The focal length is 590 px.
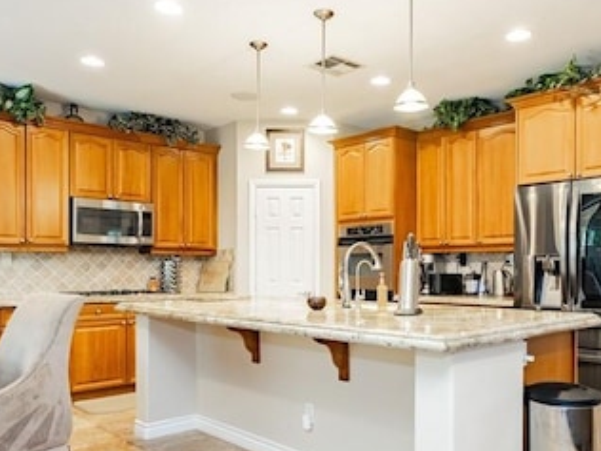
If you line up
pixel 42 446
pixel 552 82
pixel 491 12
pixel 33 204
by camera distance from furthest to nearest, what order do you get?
pixel 33 204 > pixel 552 82 > pixel 491 12 > pixel 42 446

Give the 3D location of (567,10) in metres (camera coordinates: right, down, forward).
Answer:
(1.57, -1.25, 3.42)

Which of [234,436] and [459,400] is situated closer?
[459,400]

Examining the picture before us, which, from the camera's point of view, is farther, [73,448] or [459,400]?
[73,448]

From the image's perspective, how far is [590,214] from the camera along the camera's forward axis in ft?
12.7

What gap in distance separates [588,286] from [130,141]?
4.29 m

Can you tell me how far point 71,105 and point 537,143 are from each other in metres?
4.12

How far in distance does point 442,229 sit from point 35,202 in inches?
143

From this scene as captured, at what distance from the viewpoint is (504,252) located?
17.4ft

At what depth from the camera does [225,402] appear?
387 cm

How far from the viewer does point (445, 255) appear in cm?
585

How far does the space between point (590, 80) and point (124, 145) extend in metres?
4.11

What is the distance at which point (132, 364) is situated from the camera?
5.46 m

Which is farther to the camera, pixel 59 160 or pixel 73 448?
pixel 59 160

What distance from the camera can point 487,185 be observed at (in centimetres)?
513

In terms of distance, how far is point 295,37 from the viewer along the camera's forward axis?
399 centimetres

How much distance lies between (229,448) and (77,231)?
2.73m

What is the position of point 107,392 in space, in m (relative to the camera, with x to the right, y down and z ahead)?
(-1.74, 1.54, 5.39)

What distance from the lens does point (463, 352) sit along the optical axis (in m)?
2.07

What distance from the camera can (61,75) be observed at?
4.85 meters

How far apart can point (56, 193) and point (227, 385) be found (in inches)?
103

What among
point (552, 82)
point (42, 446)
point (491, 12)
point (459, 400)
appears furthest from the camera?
point (552, 82)

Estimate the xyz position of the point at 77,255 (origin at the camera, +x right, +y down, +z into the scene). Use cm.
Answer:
(-213, 31, 583)
